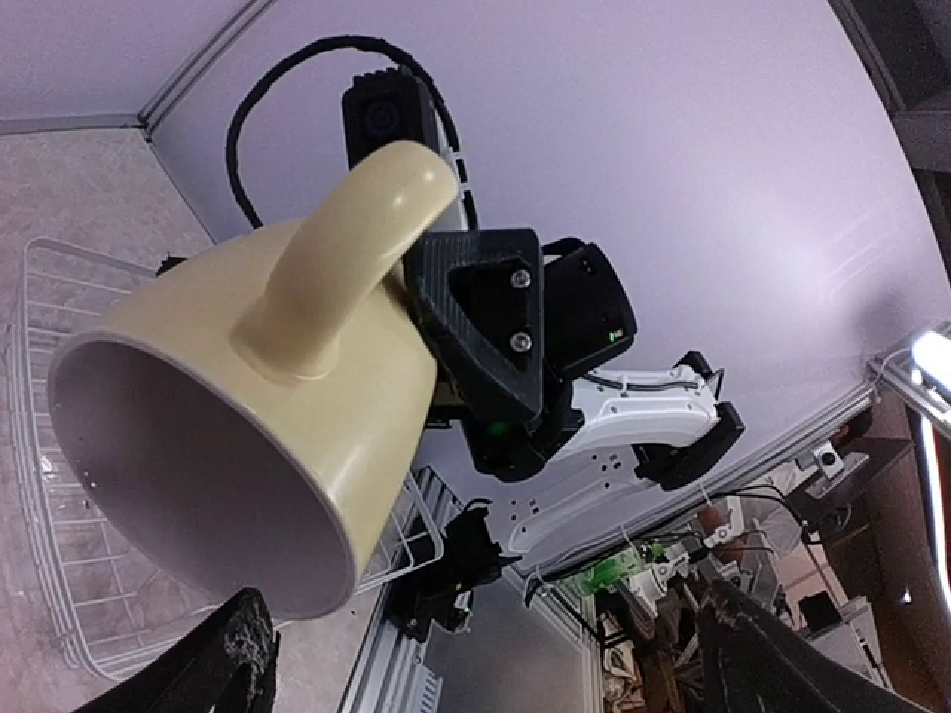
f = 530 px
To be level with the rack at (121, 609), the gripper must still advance 5.1 inches.
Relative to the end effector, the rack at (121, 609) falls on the left.
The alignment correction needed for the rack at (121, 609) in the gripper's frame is 10.8 inches left and 8.7 inches down.
